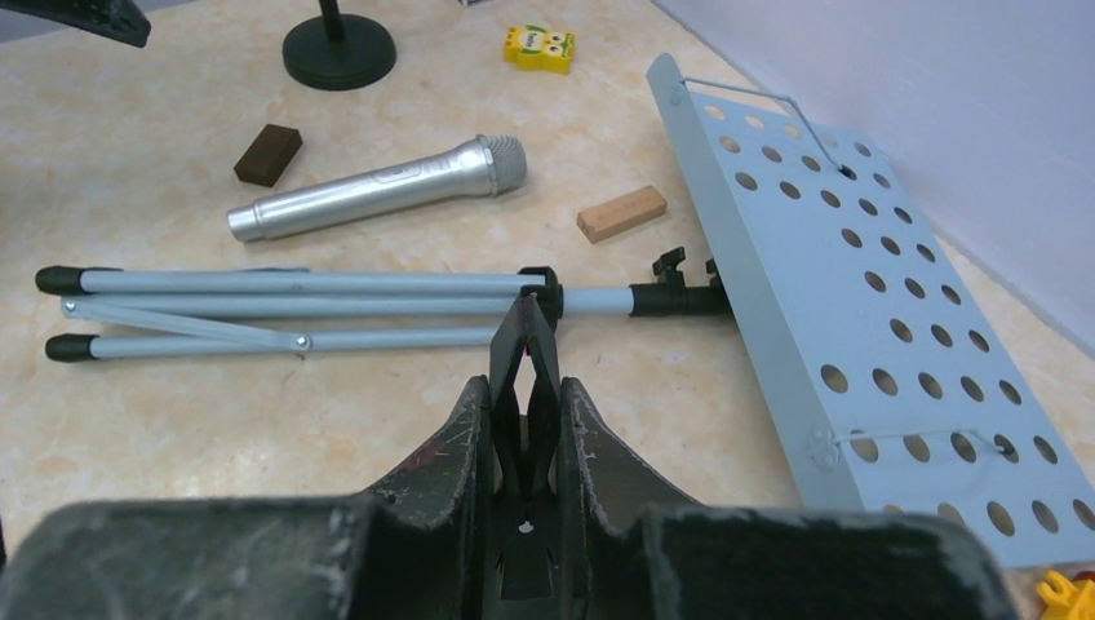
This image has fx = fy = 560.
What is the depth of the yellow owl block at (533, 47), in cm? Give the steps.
Real size: about 7.1 cm
Endpoints: (504, 43), (573, 54)
Size in the image = sqrt((573 - 504)^2 + (54 - 43)^2) = 70 px
Distance = focal length * real size / size in the image = 560 * 7.1 / 70 = 56.8 cm
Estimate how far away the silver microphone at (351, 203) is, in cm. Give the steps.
Real size: about 23.2 cm
Endpoints: (235, 237), (525, 154)
Size in the image = sqrt((525 - 235)^2 + (237 - 154)^2) = 302 px
Distance = focal length * real size / size in the image = 560 * 23.2 / 302 = 43.0 cm
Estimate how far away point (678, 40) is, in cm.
62.8
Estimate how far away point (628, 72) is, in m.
0.589
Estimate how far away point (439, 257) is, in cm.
44.0
